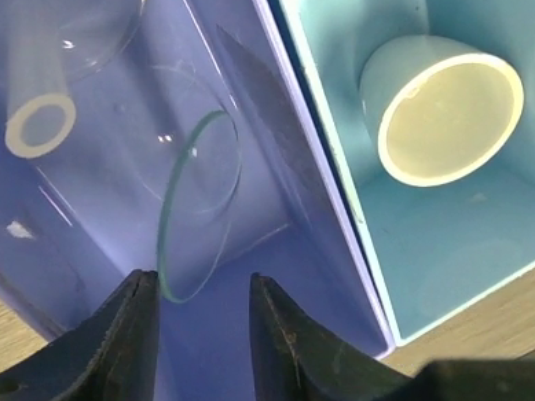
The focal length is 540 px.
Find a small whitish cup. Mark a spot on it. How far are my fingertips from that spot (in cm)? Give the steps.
Where the fingertips would meet: pixel (202, 279), depth: about 14.9 cm
Small whitish cup: pixel (443, 100), depth: about 16.5 cm
Forward = object depth - fingertip depth = 16.5 - 14.9 = 1.6 cm
Right of the fingertips: about 7.3 cm
Down from the fingertips: about -5.3 cm
Distance = sqrt(forward^2 + right^2 + down^2) = sqrt(1.6^2 + 7.3^2 + (-5.3)^2) = 9.2 cm
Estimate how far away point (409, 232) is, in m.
0.188
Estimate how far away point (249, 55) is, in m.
0.119
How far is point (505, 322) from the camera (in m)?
0.333
